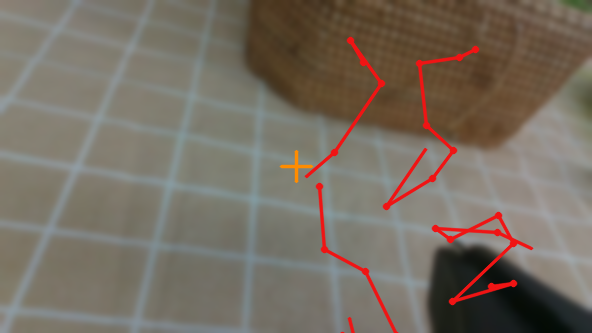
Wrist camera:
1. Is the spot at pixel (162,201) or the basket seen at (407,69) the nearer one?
the spot at pixel (162,201)
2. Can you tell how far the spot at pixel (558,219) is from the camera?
0.360 meters
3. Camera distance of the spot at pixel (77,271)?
0.191 meters
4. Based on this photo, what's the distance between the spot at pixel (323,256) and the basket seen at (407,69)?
0.144 meters
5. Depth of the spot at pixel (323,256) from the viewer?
0.244 meters
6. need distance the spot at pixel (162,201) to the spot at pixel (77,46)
0.146 meters
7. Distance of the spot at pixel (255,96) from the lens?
0.325 meters
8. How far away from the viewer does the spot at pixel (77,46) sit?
0.295 meters
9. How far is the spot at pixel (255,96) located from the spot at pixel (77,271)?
0.182 meters
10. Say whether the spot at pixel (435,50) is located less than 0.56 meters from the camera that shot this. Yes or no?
yes
